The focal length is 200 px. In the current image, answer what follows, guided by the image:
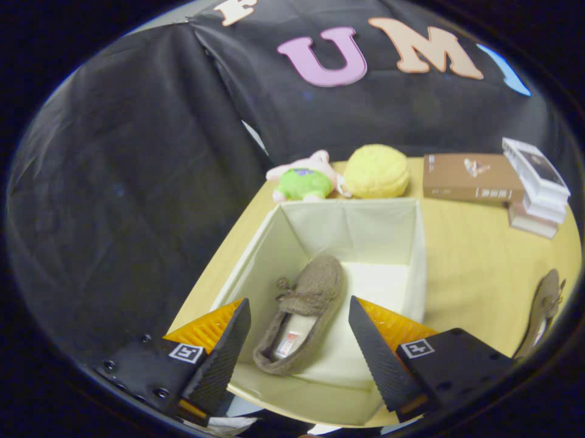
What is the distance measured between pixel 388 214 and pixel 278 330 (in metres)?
0.24

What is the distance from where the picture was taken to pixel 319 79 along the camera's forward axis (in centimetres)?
56.8

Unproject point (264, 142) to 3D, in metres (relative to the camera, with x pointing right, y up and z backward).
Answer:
(-0.130, 0.408, -0.856)

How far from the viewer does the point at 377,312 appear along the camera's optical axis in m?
0.10

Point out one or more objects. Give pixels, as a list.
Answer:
- open storage box (417, 255)
- table (480, 261)

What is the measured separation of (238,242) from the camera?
1.726 ft

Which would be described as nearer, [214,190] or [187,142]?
[187,142]

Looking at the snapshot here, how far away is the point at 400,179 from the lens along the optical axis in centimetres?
37.2

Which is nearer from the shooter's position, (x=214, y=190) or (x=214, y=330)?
(x=214, y=330)

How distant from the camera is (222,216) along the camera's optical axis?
698 millimetres

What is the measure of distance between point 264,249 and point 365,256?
16.1 cm

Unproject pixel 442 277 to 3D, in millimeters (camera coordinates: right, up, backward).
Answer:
(255, -113, -256)

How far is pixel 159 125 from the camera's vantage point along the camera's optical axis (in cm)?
45.2

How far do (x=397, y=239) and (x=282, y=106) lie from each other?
766mm

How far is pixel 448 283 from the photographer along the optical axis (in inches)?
9.57

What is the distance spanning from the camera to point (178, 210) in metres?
0.55

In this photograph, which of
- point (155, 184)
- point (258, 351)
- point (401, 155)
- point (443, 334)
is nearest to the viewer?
point (443, 334)

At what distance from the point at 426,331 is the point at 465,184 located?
0.42m
